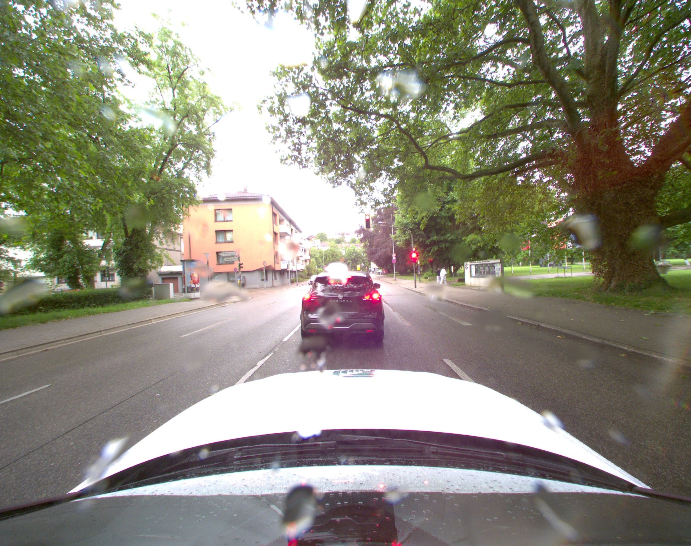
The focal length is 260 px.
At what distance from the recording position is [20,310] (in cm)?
1146

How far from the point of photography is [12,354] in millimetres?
6094

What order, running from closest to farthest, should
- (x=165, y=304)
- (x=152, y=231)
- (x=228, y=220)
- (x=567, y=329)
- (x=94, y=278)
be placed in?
(x=567, y=329) < (x=165, y=304) < (x=152, y=231) < (x=94, y=278) < (x=228, y=220)

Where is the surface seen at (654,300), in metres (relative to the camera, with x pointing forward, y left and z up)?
(7.63, -8.98, -0.85)

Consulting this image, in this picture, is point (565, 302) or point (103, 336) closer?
point (103, 336)

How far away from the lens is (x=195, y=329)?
8.26 meters

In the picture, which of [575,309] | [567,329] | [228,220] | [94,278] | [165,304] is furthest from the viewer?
[228,220]

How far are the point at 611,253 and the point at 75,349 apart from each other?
16.7 metres

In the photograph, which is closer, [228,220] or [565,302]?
[565,302]

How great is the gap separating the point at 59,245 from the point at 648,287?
32050 mm

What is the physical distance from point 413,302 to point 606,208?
26.2 ft

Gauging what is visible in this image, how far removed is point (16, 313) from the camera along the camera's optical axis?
1134 centimetres

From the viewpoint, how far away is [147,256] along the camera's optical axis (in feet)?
56.0

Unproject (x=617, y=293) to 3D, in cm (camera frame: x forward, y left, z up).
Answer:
(921, -950, -79)

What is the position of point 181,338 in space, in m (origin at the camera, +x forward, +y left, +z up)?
(6.98, 4.56, -1.77)

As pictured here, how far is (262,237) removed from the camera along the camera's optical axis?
33.9m

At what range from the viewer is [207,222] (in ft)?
110

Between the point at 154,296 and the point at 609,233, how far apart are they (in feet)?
87.9

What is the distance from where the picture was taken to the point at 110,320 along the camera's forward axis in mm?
9963

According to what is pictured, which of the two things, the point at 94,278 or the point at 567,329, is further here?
the point at 94,278

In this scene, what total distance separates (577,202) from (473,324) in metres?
5.93

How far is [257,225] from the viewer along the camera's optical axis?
111ft

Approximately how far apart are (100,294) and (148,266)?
3.95 m
